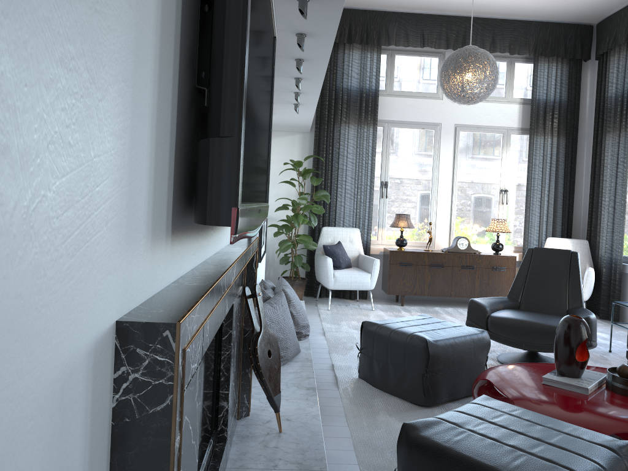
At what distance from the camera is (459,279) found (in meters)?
5.90

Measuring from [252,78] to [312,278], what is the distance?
17.0 feet

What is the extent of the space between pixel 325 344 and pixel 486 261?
2.54m

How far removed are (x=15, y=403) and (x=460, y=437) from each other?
1.54m

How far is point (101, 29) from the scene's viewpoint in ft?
1.90

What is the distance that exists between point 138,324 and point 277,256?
5.64 meters

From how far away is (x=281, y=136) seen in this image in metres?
6.28

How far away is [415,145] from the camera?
6371mm

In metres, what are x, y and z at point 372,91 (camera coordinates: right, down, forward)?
(0.67, -1.40, 6.22)

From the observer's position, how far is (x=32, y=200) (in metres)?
0.44

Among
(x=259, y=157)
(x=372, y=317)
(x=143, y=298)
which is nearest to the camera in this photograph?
(x=143, y=298)

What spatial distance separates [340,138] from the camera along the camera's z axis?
20.4 ft

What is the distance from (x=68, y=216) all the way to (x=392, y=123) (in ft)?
19.7

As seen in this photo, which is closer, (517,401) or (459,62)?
(517,401)

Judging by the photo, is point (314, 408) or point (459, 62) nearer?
point (314, 408)

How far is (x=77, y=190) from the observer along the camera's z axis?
1.76 feet

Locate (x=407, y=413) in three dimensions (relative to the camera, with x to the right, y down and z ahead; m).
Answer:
(0.49, 1.05, 2.85)

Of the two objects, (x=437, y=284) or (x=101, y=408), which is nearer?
(x=101, y=408)

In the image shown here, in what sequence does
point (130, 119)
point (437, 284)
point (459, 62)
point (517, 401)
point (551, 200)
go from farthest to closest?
point (551, 200)
point (437, 284)
point (459, 62)
point (517, 401)
point (130, 119)

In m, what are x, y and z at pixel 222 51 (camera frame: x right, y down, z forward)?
(-0.16, -0.28, 0.95)

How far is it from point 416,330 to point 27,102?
292cm

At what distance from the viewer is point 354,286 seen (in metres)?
5.55

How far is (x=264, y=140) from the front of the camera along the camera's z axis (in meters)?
1.70
